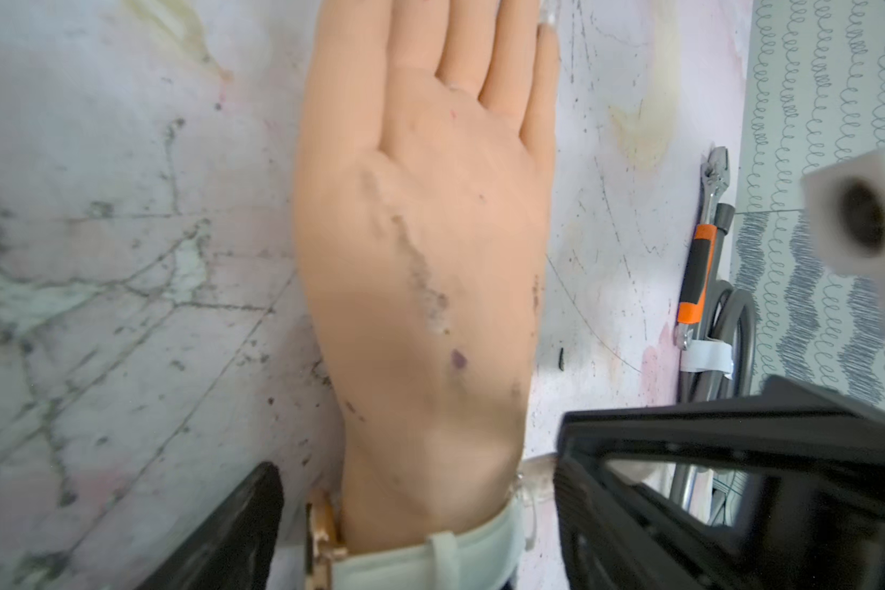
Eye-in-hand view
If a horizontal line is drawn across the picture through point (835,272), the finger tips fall below it.
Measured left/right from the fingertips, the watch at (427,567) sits 0.2cm to the right.
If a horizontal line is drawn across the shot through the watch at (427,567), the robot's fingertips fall above it.
